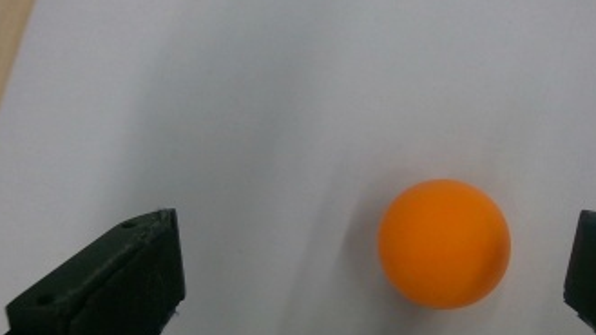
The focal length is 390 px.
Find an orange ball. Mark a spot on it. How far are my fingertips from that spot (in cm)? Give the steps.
Where the fingertips would meet: pixel (372, 223), depth ≈ 11.4 cm
Orange ball: pixel (444, 243), depth ≈ 11.1 cm
Forward = object depth - fingertip depth = 11.1 - 11.4 = -0.3 cm
Right of the fingertips ≈ 2.0 cm
Down from the fingertips ≈ 0.5 cm
Total distance = sqrt(forward^2 + right^2 + down^2) = sqrt((-0.3)^2 + 2.0^2 + 0.5^2) = 2.1 cm
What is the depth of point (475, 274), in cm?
11.2
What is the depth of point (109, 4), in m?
0.173
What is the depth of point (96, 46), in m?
0.172
